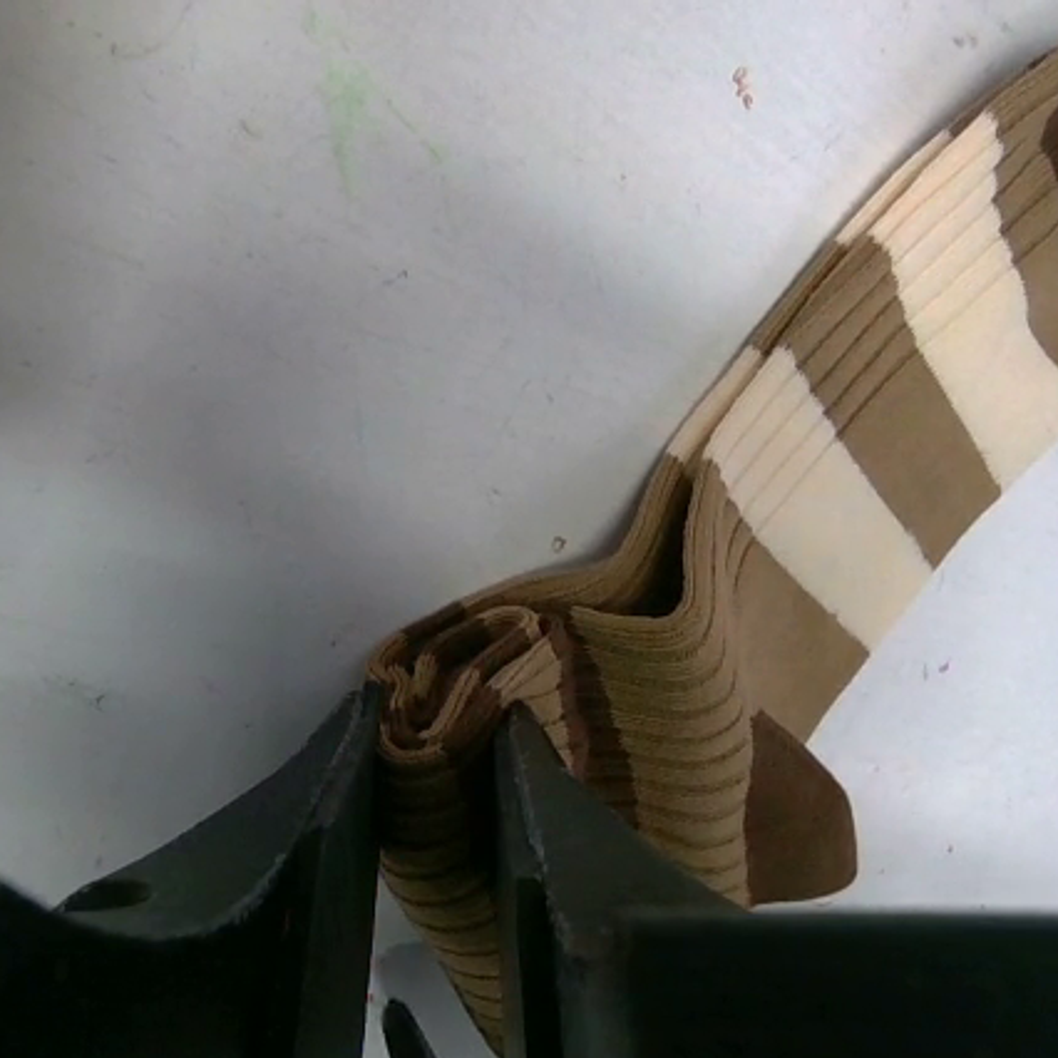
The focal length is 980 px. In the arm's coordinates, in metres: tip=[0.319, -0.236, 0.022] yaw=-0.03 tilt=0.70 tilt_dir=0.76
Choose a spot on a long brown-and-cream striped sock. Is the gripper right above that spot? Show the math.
Long brown-and-cream striped sock: pixel (1021, 254)
Going straight down, the gripper lands at: (404, 682)
Offset right in the image ≈ 0.129 m
Offset up in the image ≈ 0.064 m
Image right, in the arm's axes = (cos(yaw), sin(yaw)) = (cos(-0.03), sin(-0.03)) = (1.000, -0.030)
Image up, in the arm's axes = (-sin(yaw), cos(yaw)) = (0.030, 1.000)
Move = offset right × image right + offset up × image up = 0.129 × (1.000, -0.030) + 0.064 × (0.030, 1.000) = (0.131, 0.060) m
Goal = tip + move = (0.319, -0.236) + (0.131, 0.060) = (0.450, -0.176) m
Distance to move = √(0.131² + 0.060²) = 0.144 m
Lined up (within 0.02 m)? 0.144 ≥ 0.02, so no
